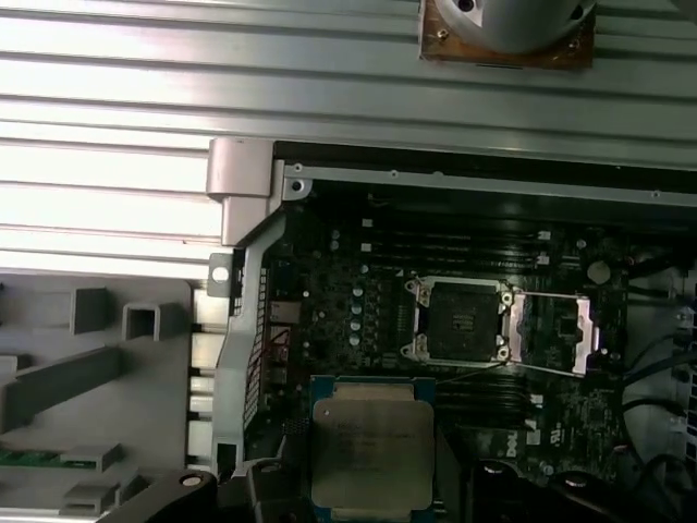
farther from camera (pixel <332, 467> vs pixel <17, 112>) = Pixel <17, 112>
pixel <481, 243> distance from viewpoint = 37 centimetres
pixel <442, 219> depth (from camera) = 37 centimetres
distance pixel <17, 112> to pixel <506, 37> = 45 centimetres
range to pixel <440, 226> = 37 centimetres
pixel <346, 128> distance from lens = 40 centimetres
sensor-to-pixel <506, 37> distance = 37 centimetres
